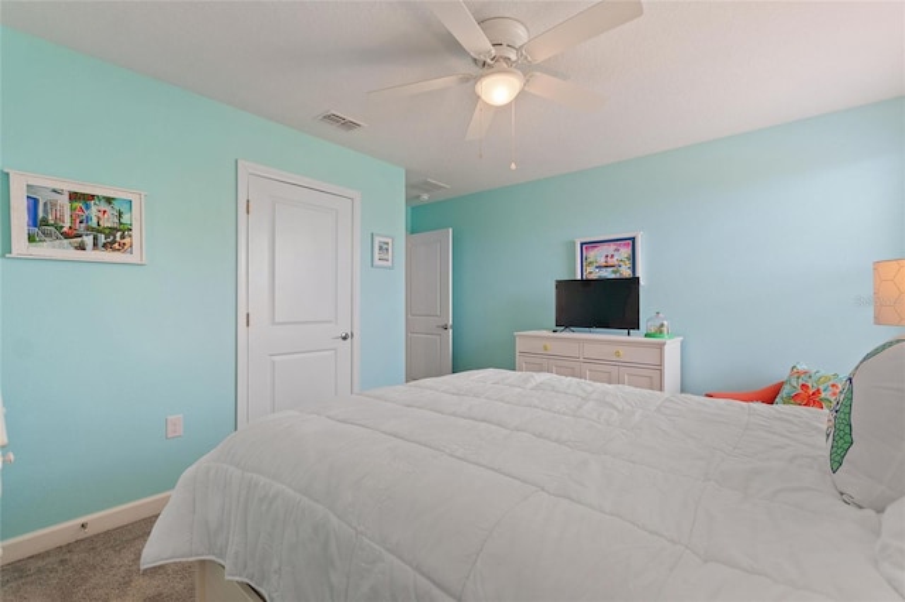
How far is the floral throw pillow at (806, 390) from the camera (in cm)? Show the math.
Edges: (782, 382), (837, 397)
Actual size ≈ 29.4 cm
Size in pixels = √((837 − 782)² + (397 − 382)²) = 57 px
Focal length ≈ 410 px
Distance from the camera = focal length × actual size / size in pixels = 410 × 29.4 / 57 = 211.5 cm
